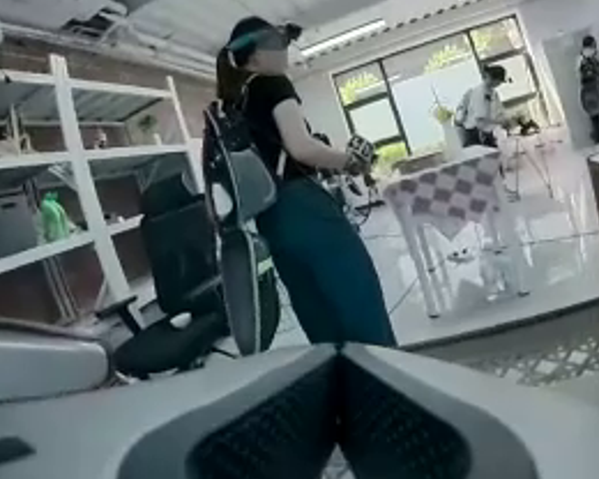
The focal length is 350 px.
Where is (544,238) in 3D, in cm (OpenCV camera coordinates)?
(172.2, 4.8, 211.6)

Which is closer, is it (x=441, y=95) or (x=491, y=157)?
(x=491, y=157)

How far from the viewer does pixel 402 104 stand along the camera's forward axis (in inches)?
166.61

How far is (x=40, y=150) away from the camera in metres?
2.049

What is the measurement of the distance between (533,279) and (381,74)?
341.7 cm

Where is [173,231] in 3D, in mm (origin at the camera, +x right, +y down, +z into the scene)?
(-665, -32, 1835)

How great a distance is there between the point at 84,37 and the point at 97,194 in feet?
4.098

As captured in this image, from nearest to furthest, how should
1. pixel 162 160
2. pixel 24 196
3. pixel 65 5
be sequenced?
pixel 24 196 → pixel 65 5 → pixel 162 160

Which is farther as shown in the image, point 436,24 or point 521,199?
point 436,24

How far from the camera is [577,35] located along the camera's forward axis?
3443 mm

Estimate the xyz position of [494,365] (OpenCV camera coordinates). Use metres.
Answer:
(0.256, 0.179, 0.425)

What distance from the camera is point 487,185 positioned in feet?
4.893

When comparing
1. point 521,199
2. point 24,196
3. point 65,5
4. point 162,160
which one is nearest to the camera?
point 24,196

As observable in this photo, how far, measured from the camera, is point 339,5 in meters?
3.478

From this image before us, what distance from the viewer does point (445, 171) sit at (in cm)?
154.6

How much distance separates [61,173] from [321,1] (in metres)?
3.327

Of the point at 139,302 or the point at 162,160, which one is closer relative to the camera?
the point at 139,302

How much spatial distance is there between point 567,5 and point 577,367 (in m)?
5.623

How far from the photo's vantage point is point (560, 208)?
2.443 m

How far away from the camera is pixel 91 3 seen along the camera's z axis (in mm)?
1910

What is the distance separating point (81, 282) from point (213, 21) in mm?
2875

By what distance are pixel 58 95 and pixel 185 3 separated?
1.895 m

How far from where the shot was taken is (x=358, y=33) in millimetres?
3830
